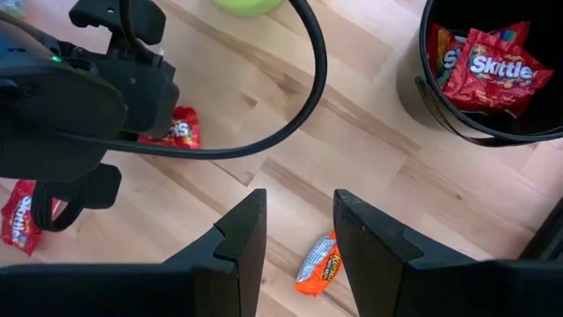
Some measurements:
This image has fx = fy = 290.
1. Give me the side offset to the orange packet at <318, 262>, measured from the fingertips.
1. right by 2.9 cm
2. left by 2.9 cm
1
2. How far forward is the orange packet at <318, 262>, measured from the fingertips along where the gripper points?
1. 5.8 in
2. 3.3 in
1
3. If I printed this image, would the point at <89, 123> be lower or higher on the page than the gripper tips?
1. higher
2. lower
1
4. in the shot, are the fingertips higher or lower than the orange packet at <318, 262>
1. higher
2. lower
1
